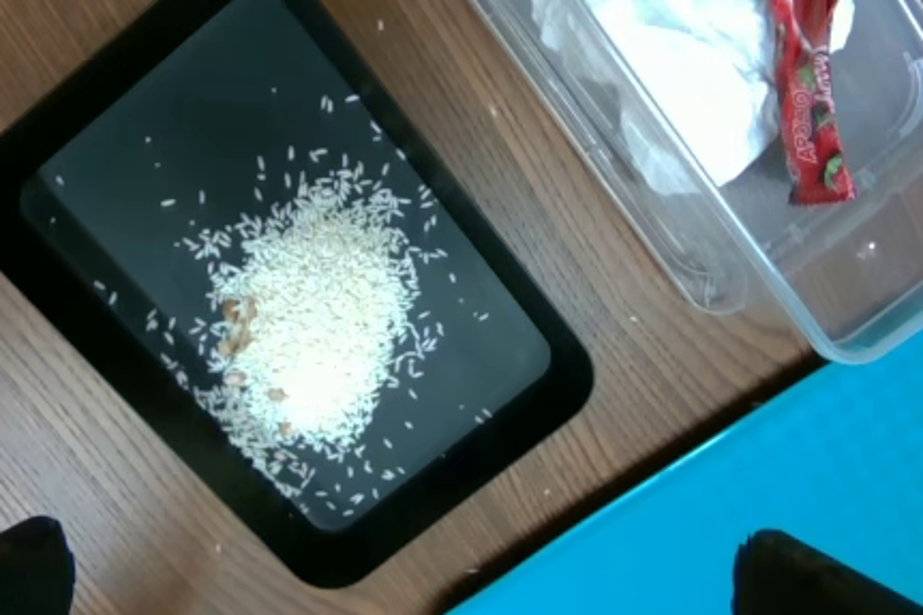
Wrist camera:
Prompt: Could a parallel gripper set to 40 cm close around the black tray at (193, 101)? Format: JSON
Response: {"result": true}

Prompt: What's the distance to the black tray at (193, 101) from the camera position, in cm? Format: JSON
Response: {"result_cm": 34.2}

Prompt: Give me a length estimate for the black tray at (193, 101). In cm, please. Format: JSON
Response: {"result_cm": 29.4}

